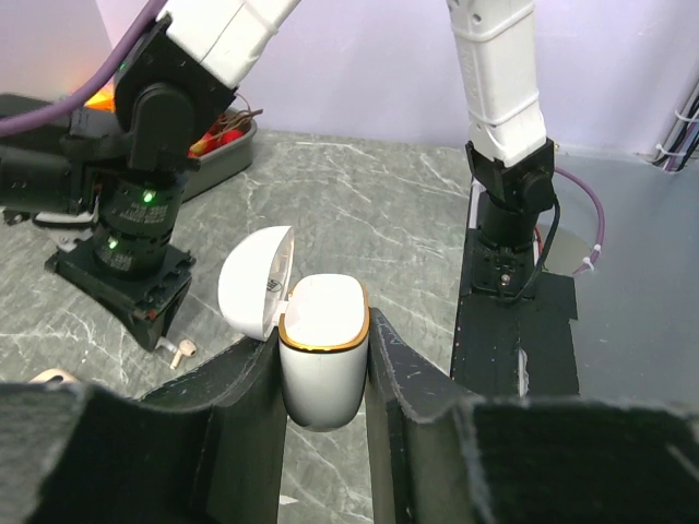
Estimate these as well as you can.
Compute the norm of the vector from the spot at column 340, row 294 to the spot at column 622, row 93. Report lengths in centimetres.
73.8
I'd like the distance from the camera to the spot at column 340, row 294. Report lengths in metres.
0.119
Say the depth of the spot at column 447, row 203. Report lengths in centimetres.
61.6
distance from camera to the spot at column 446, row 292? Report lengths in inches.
19.2
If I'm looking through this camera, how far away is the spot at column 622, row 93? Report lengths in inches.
25.8
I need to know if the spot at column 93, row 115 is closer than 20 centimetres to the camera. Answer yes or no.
No.
